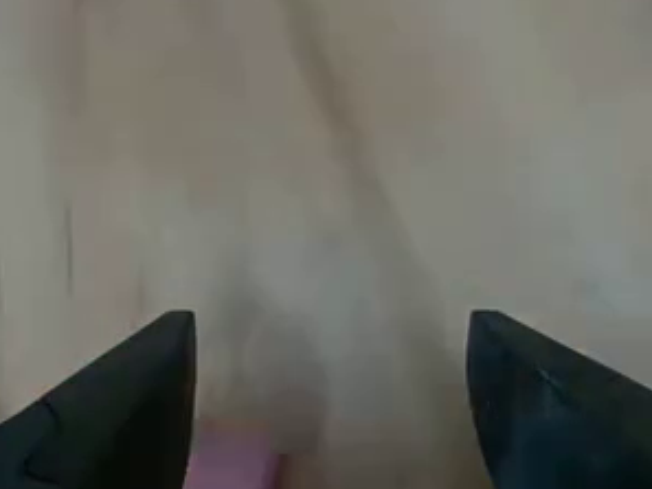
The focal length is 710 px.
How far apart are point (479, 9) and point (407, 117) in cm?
3.0

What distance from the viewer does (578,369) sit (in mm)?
87

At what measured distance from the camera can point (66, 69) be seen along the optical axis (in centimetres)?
14.8

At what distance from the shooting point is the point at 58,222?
135 millimetres

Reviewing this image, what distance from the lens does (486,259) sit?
13.1cm

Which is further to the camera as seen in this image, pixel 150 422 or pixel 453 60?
pixel 453 60

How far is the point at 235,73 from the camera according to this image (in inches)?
5.76

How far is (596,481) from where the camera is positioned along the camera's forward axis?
0.07 m

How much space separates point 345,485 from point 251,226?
0.05 meters

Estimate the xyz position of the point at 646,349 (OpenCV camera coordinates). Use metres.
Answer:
(0.054, 0.018, 0.125)

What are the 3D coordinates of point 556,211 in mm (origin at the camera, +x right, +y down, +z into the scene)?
(42, -6, 134)

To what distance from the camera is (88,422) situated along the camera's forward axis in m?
0.07

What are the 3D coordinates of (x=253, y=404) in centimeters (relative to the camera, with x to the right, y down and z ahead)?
(-1.3, 2.7, 12.3)

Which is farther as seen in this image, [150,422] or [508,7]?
[508,7]

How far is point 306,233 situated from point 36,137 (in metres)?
0.06

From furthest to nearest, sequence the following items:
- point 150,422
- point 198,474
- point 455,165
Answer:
point 455,165
point 198,474
point 150,422

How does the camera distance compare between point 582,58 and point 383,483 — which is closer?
point 383,483

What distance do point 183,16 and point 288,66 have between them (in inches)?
1.07

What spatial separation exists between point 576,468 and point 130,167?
97 millimetres

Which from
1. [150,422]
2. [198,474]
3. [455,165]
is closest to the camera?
[150,422]

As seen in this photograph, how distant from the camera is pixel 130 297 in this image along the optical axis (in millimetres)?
130

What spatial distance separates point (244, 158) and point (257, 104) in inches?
0.50

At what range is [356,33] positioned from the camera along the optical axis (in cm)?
14.9
